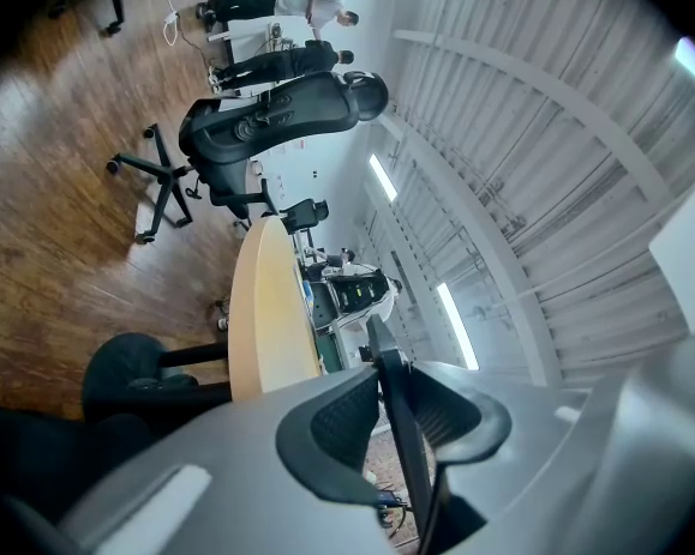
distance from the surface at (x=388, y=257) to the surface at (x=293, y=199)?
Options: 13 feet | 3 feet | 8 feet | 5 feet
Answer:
8 feet
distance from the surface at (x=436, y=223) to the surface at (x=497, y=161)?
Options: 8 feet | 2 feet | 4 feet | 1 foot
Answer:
4 feet
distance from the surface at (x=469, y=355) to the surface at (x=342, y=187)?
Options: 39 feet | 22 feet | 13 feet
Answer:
13 feet
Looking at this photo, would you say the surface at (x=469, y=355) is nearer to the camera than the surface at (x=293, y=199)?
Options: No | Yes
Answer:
Yes
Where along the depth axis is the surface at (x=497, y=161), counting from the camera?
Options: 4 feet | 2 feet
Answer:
4 feet
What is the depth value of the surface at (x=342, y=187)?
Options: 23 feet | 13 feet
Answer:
13 feet
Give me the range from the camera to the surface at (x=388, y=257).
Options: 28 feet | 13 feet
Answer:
13 feet
